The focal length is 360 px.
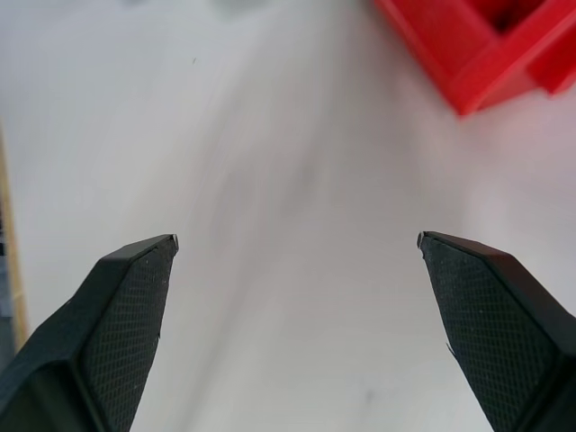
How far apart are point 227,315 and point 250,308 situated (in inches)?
0.43

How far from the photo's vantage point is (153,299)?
84mm

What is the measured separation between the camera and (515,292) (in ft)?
0.216

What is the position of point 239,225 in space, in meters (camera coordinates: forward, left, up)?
(0.175, 0.021, -0.005)

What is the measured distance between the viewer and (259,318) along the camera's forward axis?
157 millimetres

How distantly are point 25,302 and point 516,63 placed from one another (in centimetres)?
23.6

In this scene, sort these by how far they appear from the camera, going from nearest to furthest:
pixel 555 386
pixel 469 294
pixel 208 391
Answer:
pixel 555 386 < pixel 469 294 < pixel 208 391

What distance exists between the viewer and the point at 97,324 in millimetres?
60

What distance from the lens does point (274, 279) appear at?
16.2 centimetres

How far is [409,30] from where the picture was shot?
0.173 metres

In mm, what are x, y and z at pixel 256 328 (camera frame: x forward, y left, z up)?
(155, 12, -50)

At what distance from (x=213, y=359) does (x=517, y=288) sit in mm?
121

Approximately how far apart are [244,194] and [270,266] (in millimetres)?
40

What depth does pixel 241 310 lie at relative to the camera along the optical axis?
0.159 meters

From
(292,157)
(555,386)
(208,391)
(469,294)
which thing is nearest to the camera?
(555,386)

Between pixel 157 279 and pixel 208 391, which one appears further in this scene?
pixel 208 391

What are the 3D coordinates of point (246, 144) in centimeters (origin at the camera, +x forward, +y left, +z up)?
(19.2, 2.0, 3.8)

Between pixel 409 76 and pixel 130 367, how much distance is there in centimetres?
18.4

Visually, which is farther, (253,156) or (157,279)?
(253,156)

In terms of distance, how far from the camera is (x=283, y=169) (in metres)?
0.183

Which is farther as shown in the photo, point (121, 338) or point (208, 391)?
point (208, 391)

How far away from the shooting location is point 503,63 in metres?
0.131
